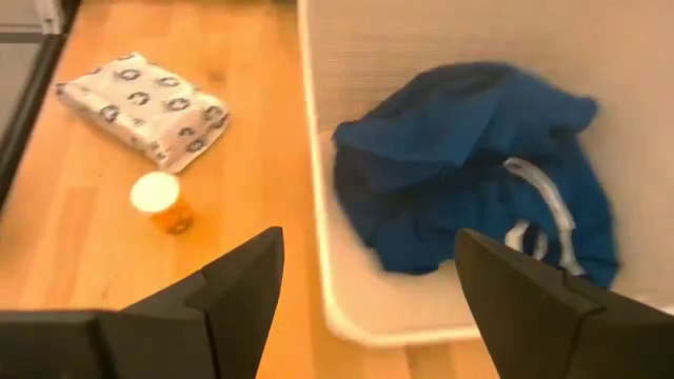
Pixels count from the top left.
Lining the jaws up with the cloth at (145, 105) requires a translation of 9.1 inches to the left and 0.4 inches up.
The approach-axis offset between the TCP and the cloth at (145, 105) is 12.0 inches.
